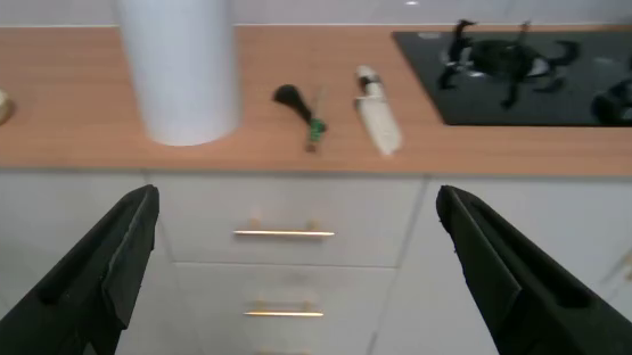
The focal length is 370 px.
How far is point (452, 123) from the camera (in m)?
0.528
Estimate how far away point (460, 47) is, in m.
0.702
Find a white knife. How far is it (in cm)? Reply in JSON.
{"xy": [377, 110], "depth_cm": 53.7}
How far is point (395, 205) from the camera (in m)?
0.525
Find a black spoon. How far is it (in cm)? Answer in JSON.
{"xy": [297, 102], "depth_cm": 54.4}
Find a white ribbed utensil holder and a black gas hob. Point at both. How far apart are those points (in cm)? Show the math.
White ribbed utensil holder: pixel (180, 68), depth ≈ 42.5 cm
Black gas hob: pixel (513, 74), depth ≈ 62.8 cm
Offset in the image plane ≈ 51.6 cm
Depth offset = 62.8 - 42.5 = 20.3 cm
Total distance = sqrt(offset in the image plane^2 + depth offset^2) = sqrt(51.6^2 + 20.3^2) = 55.4 cm
